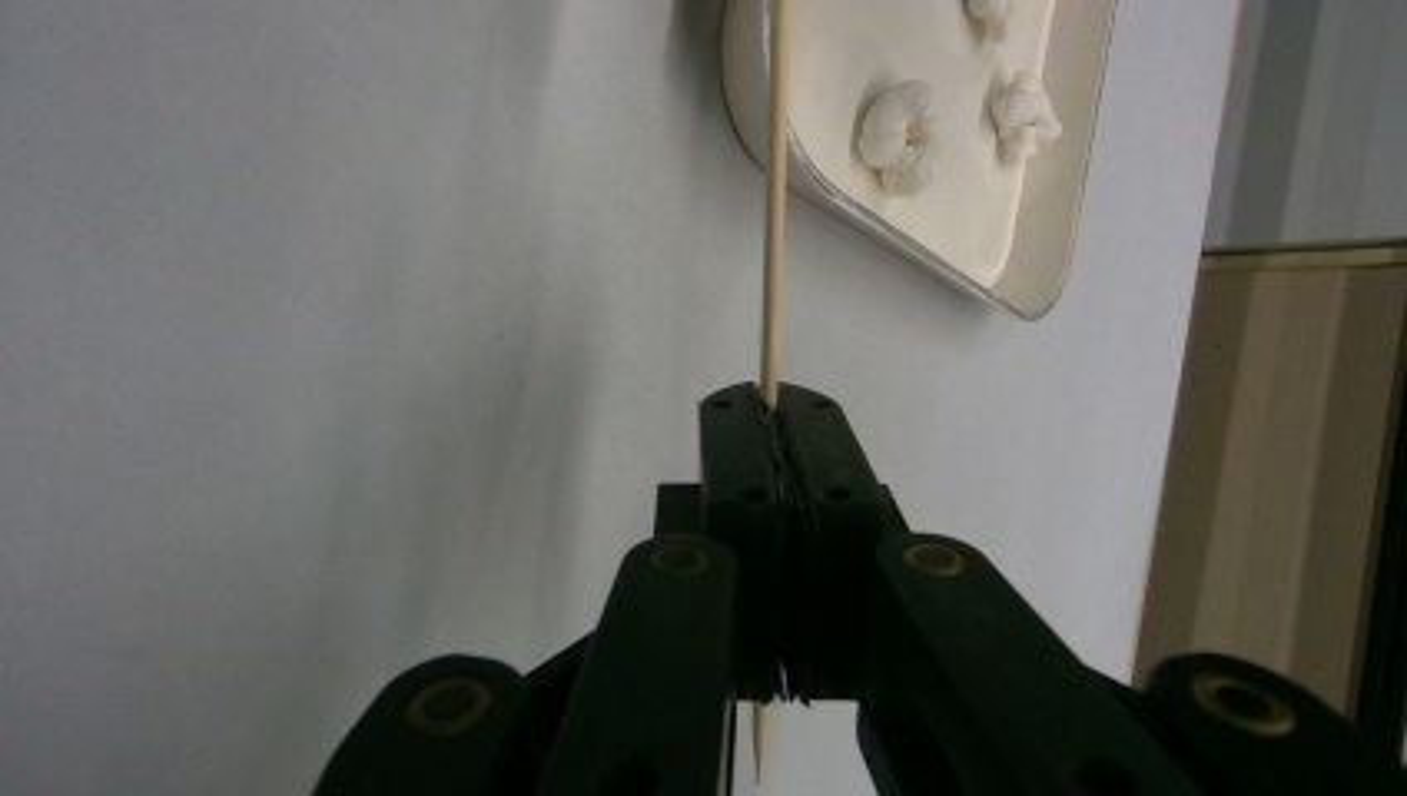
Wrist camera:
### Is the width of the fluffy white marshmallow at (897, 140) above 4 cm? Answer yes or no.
No

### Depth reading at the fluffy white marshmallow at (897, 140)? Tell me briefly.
About 16.8 cm from the camera.

